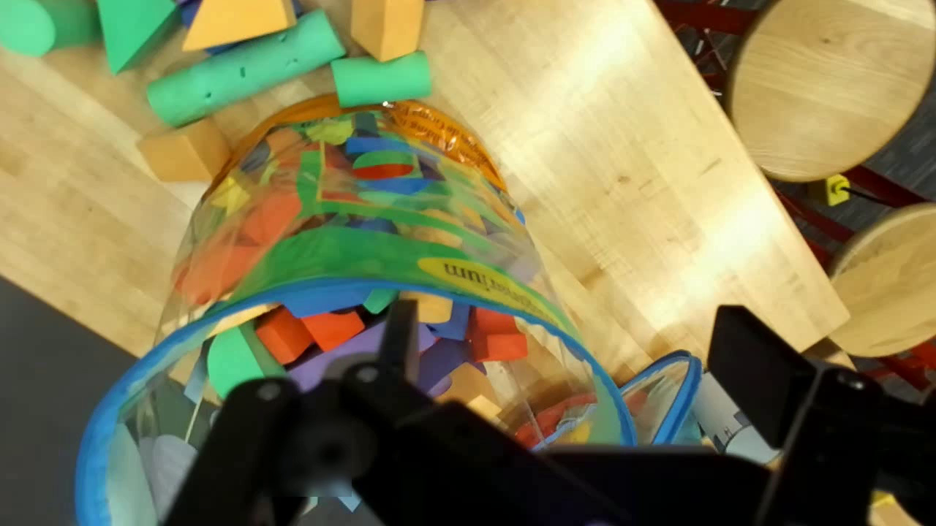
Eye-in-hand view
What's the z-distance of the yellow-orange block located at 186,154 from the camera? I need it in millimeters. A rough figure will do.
402 millimeters
